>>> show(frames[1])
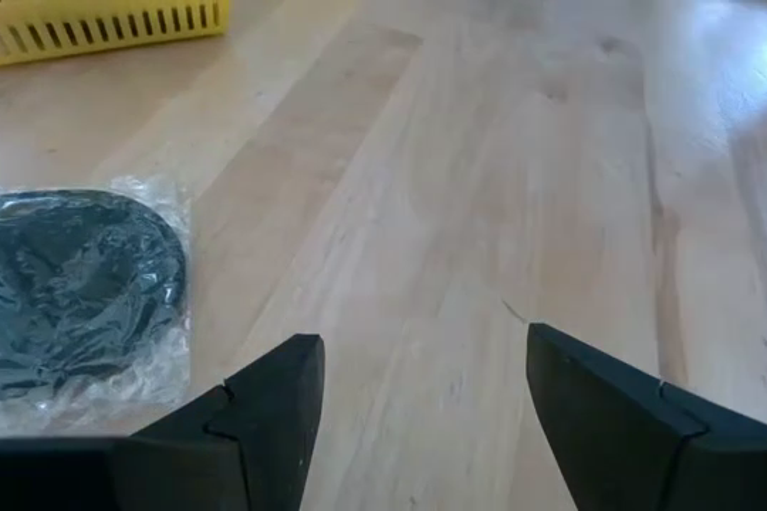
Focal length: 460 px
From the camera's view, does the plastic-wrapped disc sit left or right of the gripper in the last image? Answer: Left.
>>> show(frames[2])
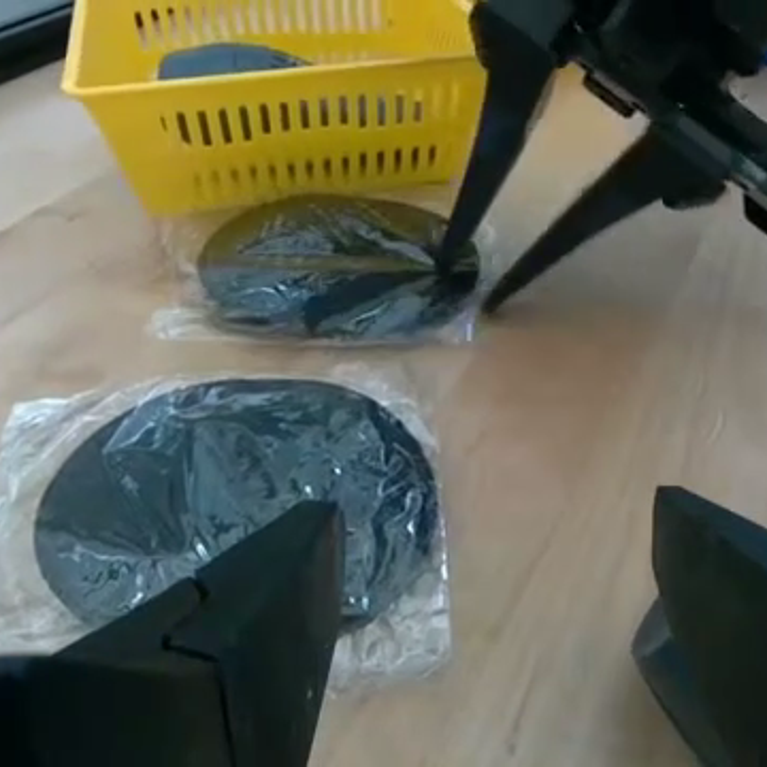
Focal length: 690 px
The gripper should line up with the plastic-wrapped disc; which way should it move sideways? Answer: Left.
